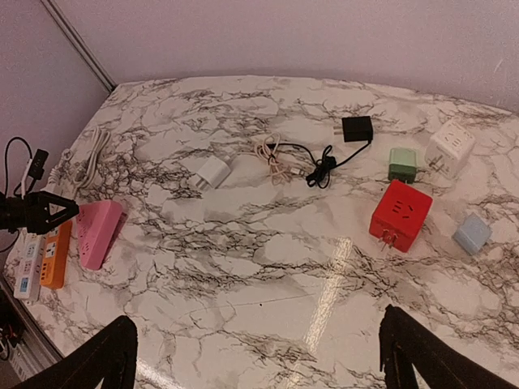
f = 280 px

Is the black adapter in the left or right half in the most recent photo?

right

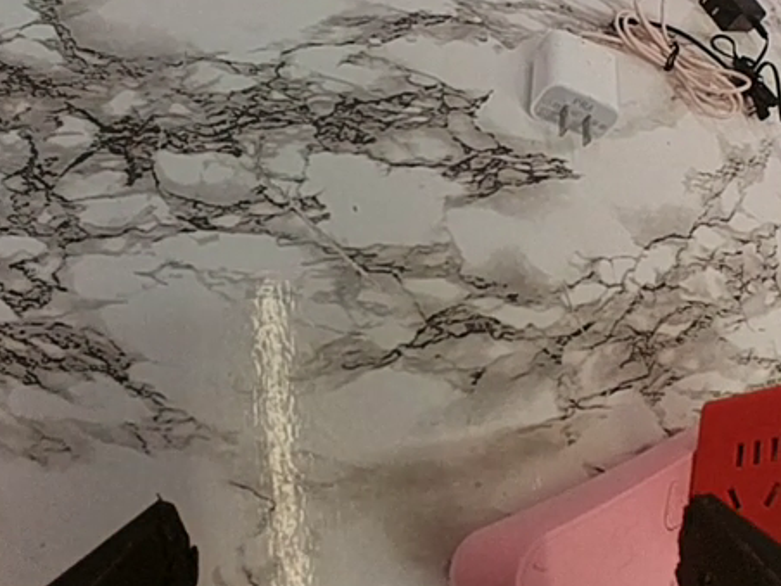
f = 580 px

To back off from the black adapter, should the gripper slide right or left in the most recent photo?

left

